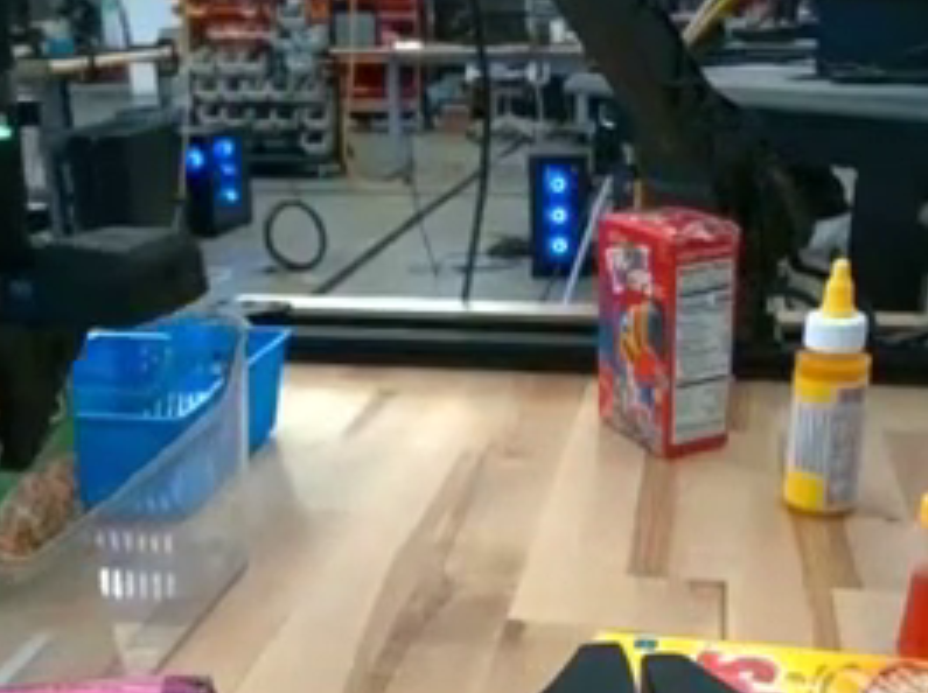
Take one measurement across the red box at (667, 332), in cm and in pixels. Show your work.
Actual span ≈ 7.5 cm
Opposite edges: (600, 332), (730, 332)
Span in the image = 730 − 600 = 130 px
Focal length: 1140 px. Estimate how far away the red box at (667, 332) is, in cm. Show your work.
Distance = focal length × actual span / span in the image = 1140 × 7.5 / 130 = 65.8 cm
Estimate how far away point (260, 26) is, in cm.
374.7
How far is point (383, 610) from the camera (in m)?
0.50
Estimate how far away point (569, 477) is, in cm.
60.0
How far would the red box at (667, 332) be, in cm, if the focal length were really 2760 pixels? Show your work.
Distance = focal length × actual span / span in the image = 2760 × 7.5 / 130 = 159.2 cm
